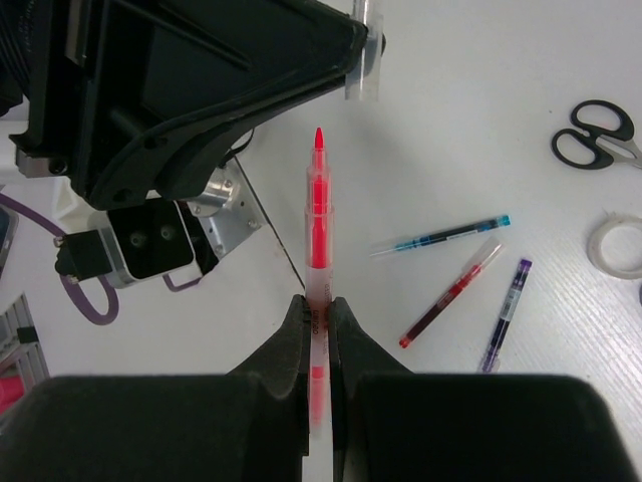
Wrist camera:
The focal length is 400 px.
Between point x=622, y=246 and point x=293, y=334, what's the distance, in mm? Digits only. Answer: 342
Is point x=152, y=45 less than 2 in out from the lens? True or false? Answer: false
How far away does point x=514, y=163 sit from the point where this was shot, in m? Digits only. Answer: 0.367
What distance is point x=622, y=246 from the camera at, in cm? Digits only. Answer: 32.7
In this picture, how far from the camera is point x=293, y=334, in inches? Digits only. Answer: 4.0
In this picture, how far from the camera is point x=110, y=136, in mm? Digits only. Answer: 142
